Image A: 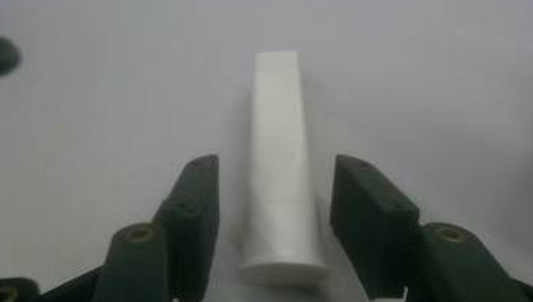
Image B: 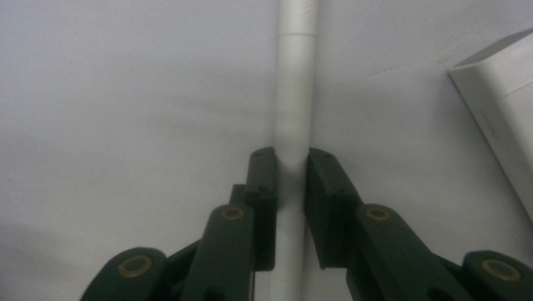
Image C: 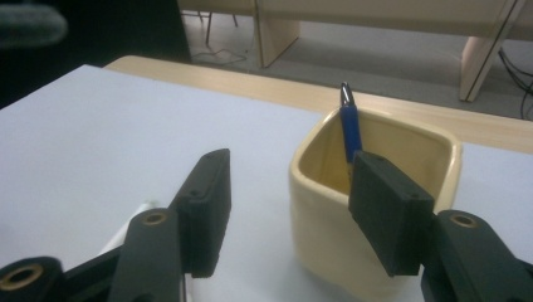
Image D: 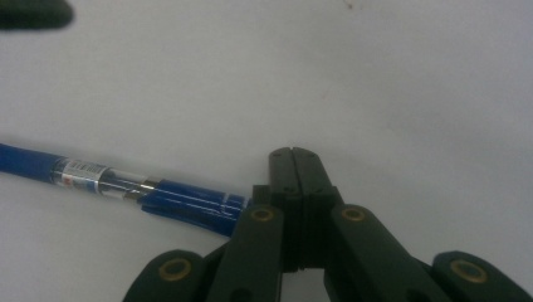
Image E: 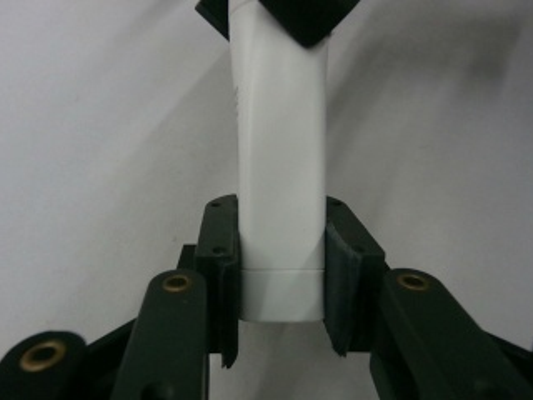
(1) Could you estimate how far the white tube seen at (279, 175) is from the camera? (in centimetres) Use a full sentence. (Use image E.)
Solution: The range from the camera to the white tube seen at (279, 175) is 7.9 centimetres.
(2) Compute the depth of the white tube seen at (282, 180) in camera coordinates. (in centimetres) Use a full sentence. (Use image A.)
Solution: Looking through the camera, the white tube seen at (282, 180) is about 9.8 centimetres away.
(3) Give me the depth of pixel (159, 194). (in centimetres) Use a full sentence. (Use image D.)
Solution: Relative to the camera, pixel (159, 194) sits at a depth of 11.0 centimetres.
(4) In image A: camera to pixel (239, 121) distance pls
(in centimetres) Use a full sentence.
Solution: The camera sees pixel (239, 121) at a depth of 14.2 centimetres.
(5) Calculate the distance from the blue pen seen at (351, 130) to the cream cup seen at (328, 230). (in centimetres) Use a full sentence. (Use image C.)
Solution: The segment joining the blue pen seen at (351, 130) and the cream cup seen at (328, 230) has a length of 6.7 centimetres.
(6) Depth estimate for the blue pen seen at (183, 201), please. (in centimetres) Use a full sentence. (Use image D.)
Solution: In camera coordinates, the blue pen seen at (183, 201) has a depth of 9.3 centimetres.
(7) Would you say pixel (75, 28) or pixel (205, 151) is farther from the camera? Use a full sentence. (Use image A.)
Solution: Given pixel (75, 28) and pixel (205, 151), the farther one from the lens is pixel (75, 28).
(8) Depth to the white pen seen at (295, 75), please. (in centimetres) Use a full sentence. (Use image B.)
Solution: The white pen seen at (295, 75) lies at roughly 8.0 centimetres from the camera.
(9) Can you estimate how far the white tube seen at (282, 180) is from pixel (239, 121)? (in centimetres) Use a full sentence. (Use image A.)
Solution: The direct distance between pixel (239, 121) and the white tube seen at (282, 180) works out to 5.2 centimetres.
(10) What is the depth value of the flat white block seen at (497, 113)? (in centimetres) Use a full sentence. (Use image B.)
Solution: Looking through the camera, the flat white block seen at (497, 113) is about 7.8 centimetres away.
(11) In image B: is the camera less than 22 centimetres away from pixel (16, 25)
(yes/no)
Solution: yes
